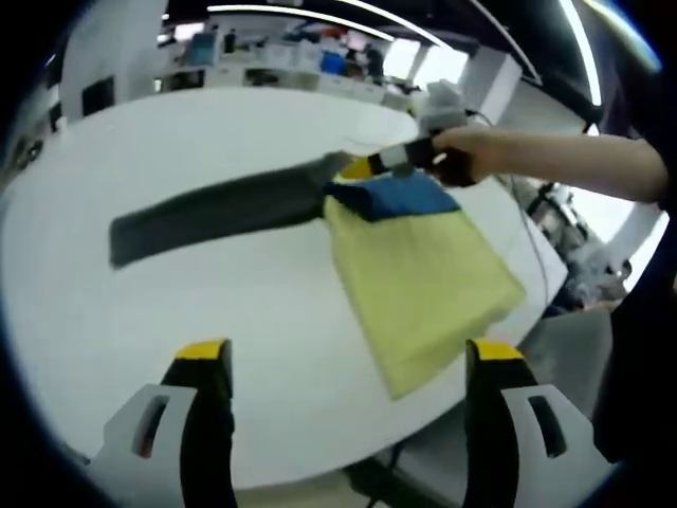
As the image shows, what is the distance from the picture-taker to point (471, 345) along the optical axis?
0.317ft

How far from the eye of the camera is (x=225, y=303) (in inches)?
7.58

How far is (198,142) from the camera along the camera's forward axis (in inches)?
13.90

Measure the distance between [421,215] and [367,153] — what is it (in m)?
0.23

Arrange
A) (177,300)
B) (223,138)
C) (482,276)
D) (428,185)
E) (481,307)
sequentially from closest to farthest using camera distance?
(177,300) → (481,307) → (482,276) → (223,138) → (428,185)

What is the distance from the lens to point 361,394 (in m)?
0.18

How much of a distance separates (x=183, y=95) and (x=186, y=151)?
1.909 feet

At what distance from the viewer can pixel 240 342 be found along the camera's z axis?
17.4 centimetres

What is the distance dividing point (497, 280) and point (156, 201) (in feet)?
1.89

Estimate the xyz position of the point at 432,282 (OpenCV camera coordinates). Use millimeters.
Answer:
(116, 45, 289)

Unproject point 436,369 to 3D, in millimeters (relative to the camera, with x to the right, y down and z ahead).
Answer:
(99, 134, 209)

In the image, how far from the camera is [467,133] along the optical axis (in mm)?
212

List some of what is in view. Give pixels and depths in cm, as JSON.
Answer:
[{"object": "white round table", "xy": [159, 308], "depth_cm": 15.9}, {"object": "blue sleeve", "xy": [407, 196], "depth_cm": 42.1}, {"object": "dark sleeve", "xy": [213, 212], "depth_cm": 25.3}]

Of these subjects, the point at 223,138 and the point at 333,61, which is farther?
the point at 333,61

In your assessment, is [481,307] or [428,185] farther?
[428,185]

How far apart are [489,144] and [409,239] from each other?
0.18 metres

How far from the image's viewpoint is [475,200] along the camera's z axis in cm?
55.8

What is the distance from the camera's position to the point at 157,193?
241 millimetres
